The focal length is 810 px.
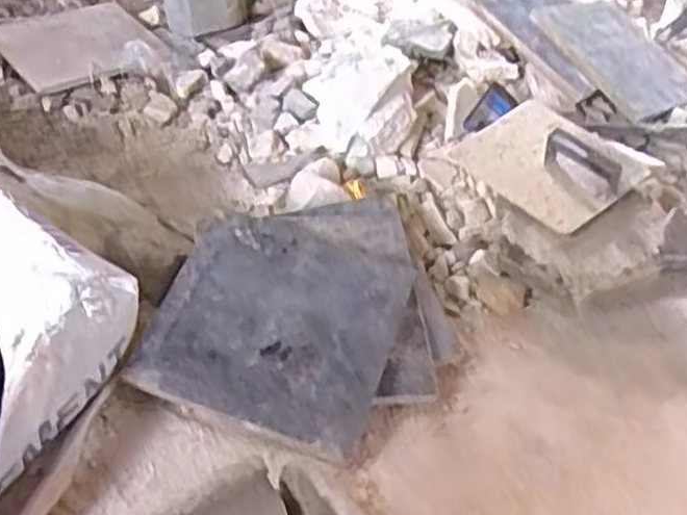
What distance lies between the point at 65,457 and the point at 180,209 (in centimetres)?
43.8

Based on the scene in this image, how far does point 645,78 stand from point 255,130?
617 millimetres

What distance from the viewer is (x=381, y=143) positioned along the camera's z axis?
110.2 centimetres

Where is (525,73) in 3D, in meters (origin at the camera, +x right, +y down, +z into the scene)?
(0.275, -0.279, 1.235)

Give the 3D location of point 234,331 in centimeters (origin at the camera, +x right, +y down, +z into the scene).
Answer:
(-11.5, 7.8, 84.8)

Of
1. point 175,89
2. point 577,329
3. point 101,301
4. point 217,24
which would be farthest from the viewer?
point 217,24

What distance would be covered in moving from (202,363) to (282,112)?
0.489 meters

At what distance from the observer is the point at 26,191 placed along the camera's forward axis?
1.051m

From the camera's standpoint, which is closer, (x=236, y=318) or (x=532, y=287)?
(x=236, y=318)

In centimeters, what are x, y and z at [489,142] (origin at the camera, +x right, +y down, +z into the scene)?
(19.6, -15.5, 109.4)

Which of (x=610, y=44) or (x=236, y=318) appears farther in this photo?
(x=610, y=44)

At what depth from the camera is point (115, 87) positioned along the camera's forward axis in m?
1.262

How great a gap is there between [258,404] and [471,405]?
236 mm

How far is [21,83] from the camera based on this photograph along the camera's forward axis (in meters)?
1.233

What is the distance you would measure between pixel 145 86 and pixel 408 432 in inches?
29.03

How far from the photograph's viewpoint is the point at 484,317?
97.3 cm

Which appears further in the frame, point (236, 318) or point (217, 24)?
point (217, 24)

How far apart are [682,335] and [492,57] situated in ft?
1.660

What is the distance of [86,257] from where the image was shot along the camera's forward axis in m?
0.830

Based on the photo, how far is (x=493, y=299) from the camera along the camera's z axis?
980mm

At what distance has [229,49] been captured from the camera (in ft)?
4.499

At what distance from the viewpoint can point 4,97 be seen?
122.5cm

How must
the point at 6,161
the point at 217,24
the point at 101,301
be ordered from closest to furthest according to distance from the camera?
1. the point at 101,301
2. the point at 6,161
3. the point at 217,24
